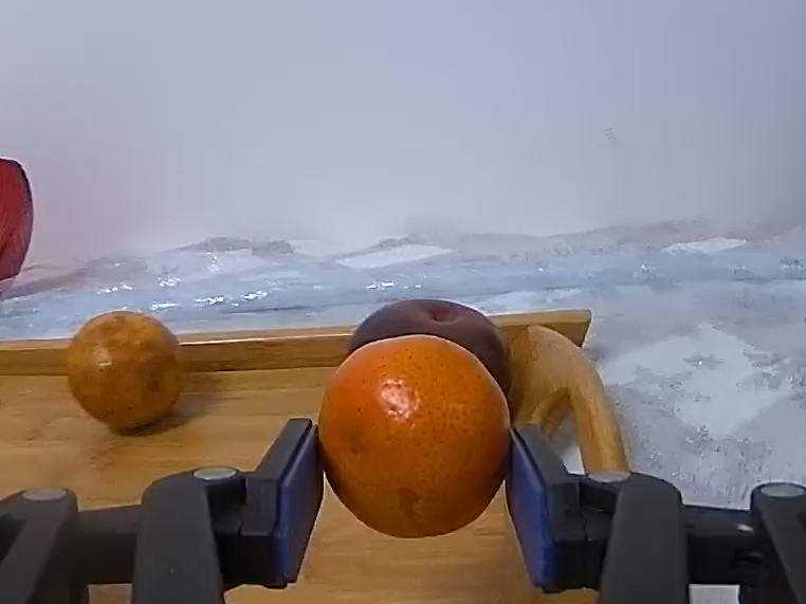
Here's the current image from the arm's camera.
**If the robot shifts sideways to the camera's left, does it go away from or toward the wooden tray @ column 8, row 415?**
toward

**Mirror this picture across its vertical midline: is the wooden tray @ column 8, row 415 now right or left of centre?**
right

